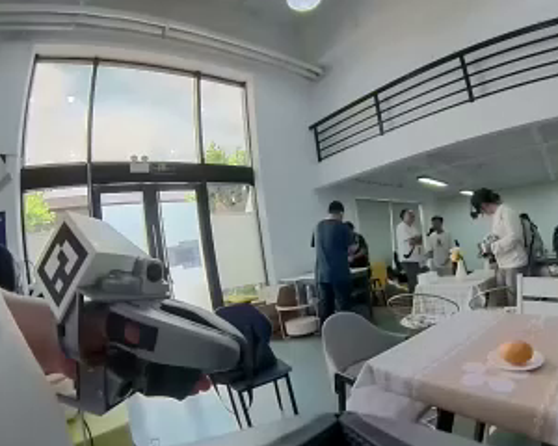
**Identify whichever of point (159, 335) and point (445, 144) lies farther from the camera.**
point (445, 144)

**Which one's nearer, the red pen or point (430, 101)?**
not in this picture

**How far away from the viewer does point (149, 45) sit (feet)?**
about 13.5 feet

